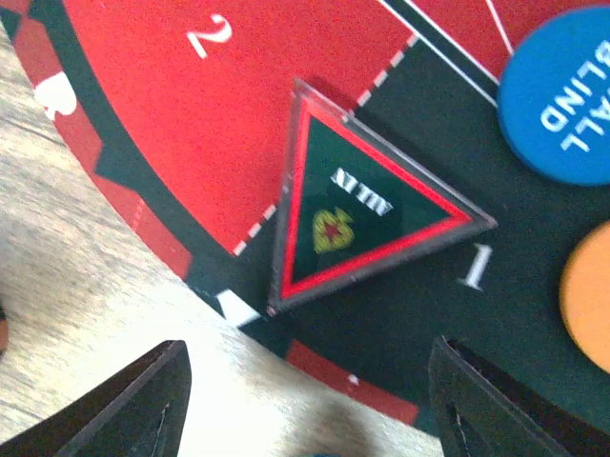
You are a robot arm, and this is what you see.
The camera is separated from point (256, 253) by twelve centimetres.
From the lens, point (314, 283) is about twelve centimetres away.
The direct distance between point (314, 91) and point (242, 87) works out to two centimetres.
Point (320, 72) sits twelve centimetres from the camera.
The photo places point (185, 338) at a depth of thirteen centimetres.
